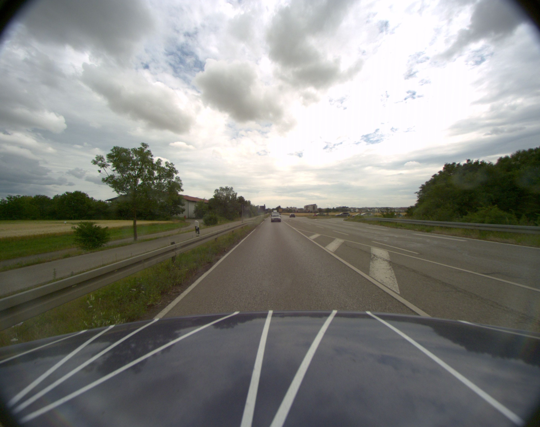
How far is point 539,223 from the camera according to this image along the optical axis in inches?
492

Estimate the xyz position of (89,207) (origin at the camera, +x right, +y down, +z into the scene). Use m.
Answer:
(-47.79, -2.08, 49.94)

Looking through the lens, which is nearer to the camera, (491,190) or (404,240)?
(404,240)

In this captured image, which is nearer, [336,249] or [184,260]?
[184,260]

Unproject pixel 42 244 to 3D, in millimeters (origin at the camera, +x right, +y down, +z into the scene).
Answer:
(-18484, 2292, 15350)

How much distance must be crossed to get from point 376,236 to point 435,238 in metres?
2.90

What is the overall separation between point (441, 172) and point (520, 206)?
48.7 feet

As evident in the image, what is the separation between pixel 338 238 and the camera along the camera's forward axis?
11.7 meters

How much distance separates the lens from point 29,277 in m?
5.73

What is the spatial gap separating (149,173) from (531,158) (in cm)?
3986

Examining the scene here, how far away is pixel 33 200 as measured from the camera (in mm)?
48727

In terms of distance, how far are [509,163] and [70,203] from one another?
8352 cm

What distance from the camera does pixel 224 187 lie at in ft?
156

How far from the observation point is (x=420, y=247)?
26.2 ft

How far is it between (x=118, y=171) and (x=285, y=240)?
429 inches

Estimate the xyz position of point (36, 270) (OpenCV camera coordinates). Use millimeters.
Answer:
(-8031, 1870, 6504)

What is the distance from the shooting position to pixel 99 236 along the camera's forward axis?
10453 millimetres

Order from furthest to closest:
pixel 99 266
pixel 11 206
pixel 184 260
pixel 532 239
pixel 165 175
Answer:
pixel 11 206 → pixel 165 175 → pixel 532 239 → pixel 99 266 → pixel 184 260

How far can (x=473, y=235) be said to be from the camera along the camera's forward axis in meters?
10.1

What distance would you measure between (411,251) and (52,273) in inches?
497

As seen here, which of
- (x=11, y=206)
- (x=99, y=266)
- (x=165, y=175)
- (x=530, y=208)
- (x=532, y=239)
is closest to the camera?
(x=99, y=266)

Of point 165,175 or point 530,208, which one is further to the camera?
point 530,208

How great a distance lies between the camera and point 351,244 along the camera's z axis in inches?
375
